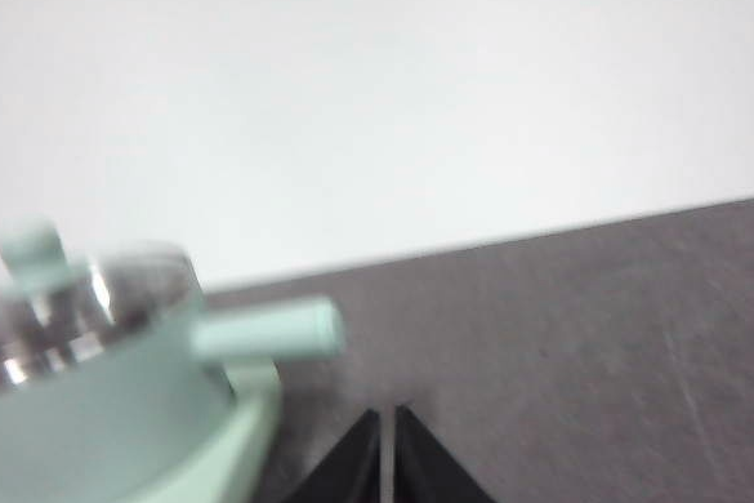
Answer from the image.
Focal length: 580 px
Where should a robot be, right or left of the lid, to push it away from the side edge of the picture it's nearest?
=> left
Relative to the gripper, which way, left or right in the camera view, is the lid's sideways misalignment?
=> left
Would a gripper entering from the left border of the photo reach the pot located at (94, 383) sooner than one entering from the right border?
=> yes
